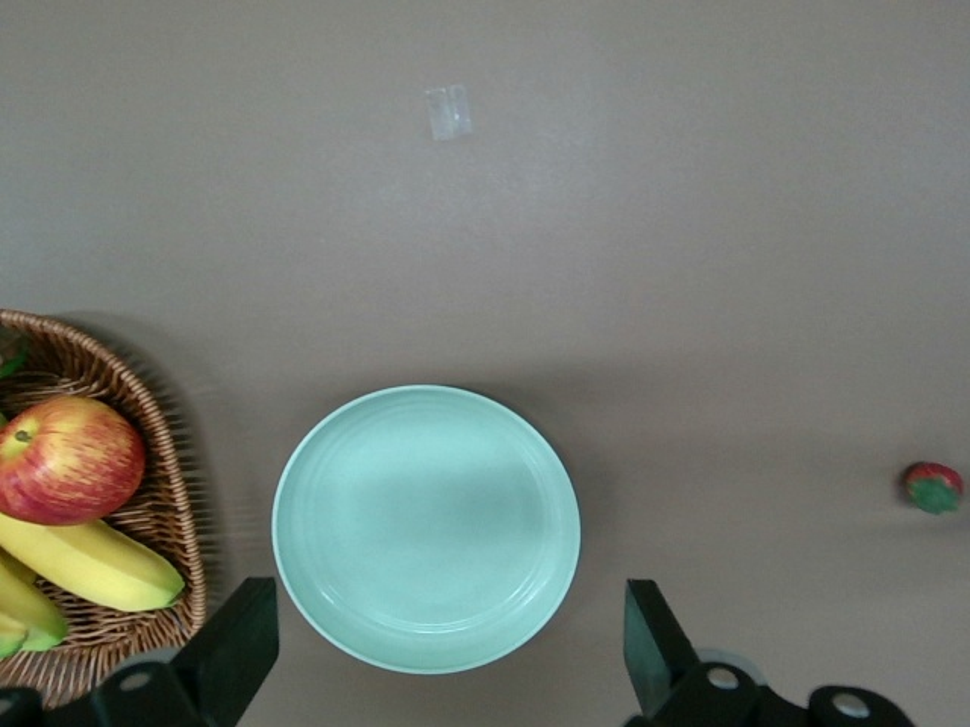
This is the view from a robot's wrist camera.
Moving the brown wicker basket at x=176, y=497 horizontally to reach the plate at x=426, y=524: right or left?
Right

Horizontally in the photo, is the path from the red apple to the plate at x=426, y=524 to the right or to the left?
Right

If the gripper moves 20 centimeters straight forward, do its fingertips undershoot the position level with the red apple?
No

